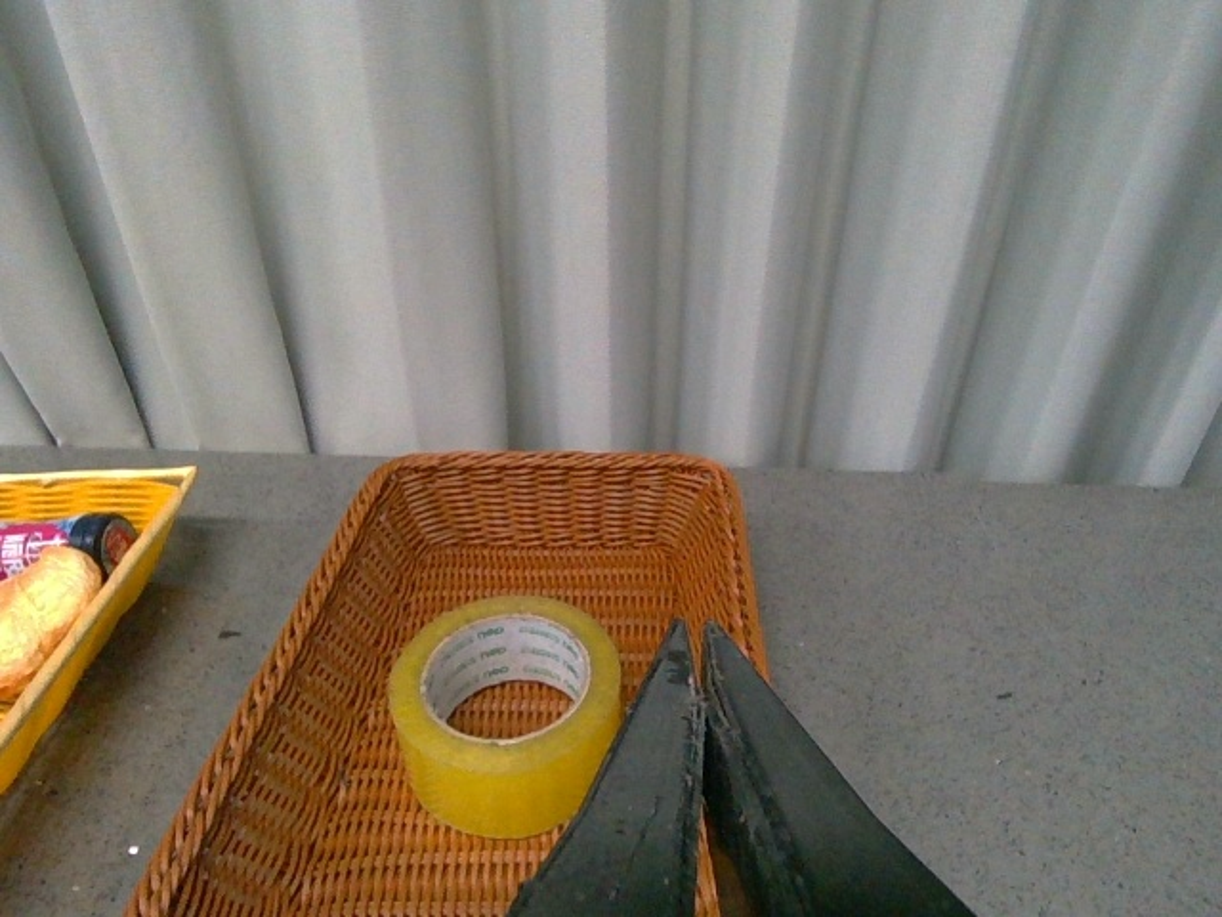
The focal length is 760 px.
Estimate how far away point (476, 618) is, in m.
0.396
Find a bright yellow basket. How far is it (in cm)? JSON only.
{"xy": [146, 495], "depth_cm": 51.8}
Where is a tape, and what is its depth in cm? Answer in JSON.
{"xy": [493, 788], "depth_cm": 32.3}
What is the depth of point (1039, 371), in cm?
58.8
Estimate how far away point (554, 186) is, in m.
0.537
